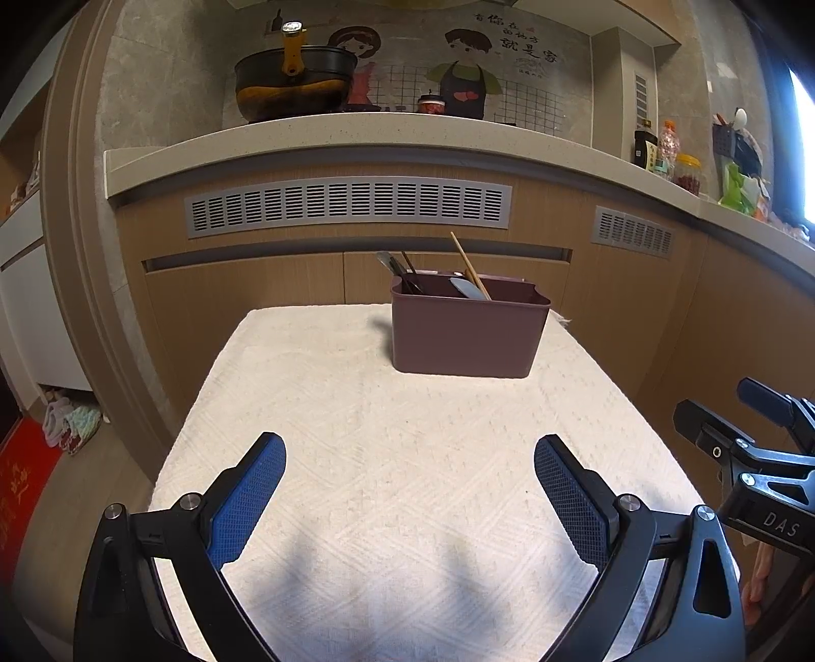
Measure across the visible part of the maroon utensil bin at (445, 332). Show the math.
True size ≈ 17.7 cm
Edge pixels: (392, 322), (542, 329)
Apparent size = √((542 − 392)² + (329 − 322)²) = 150 px
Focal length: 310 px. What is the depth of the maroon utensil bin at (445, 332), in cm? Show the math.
Depth = focal length × true size / apparent size = 310 × 17.7 / 150 = 36.6 cm
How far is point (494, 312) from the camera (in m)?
0.335
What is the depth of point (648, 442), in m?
0.275
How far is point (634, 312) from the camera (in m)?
0.632
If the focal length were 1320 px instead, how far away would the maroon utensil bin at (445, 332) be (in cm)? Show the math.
Depth = focal length × true size / apparent size = 1320 × 17.7 / 150 = 155.8 cm
